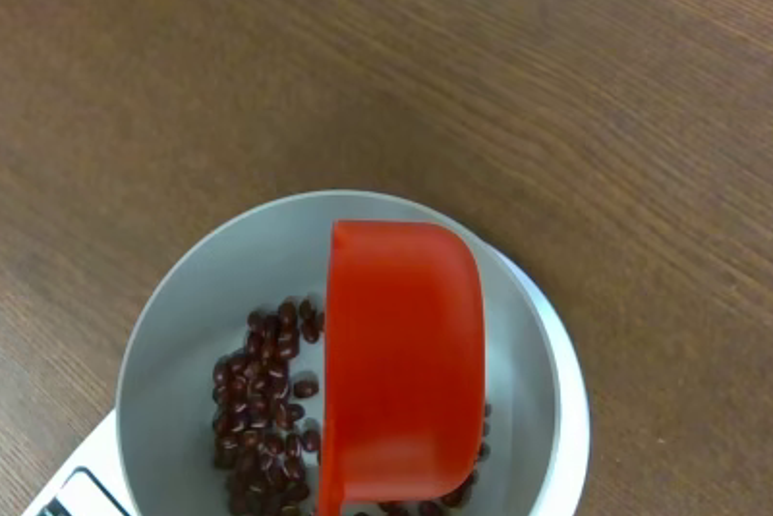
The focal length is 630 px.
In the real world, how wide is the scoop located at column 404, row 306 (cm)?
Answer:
2.5 centimeters.
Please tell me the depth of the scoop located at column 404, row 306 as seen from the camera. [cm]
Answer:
10.1 centimeters.
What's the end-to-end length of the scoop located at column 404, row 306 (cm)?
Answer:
4.8 centimeters.
